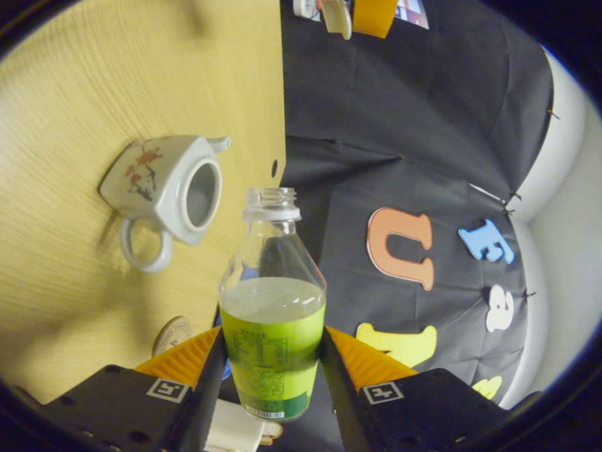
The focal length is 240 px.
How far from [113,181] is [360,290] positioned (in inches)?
26.41

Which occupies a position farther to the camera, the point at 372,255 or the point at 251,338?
the point at 372,255

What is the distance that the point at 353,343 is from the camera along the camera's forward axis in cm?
11.4

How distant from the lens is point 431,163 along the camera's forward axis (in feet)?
3.25

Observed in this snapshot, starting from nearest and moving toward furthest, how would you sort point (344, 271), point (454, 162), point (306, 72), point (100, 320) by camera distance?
point (100, 320) → point (344, 271) → point (306, 72) → point (454, 162)

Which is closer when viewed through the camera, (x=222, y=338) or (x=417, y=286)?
(x=222, y=338)

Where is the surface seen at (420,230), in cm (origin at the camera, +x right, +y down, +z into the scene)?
(47.6, 1.8, 83.0)

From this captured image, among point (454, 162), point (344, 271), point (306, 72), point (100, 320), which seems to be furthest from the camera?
point (454, 162)

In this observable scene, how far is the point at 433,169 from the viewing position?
1032mm

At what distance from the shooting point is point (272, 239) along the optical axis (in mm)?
115

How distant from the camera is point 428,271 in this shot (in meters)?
0.73

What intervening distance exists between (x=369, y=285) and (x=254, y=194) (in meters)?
0.64

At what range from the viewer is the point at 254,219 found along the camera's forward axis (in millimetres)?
113

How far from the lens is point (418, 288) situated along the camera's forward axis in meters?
0.69

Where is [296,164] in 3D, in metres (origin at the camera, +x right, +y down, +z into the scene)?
(-0.014, -0.286, 0.918)

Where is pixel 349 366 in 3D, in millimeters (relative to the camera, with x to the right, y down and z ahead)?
(25, 75, 89)

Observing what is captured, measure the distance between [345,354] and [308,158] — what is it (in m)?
0.94

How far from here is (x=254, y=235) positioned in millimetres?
115

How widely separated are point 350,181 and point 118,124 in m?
0.85

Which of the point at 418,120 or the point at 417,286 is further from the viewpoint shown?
the point at 418,120

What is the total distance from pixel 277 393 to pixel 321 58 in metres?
1.22

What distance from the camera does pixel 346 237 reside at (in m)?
0.75

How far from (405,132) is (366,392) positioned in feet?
3.43
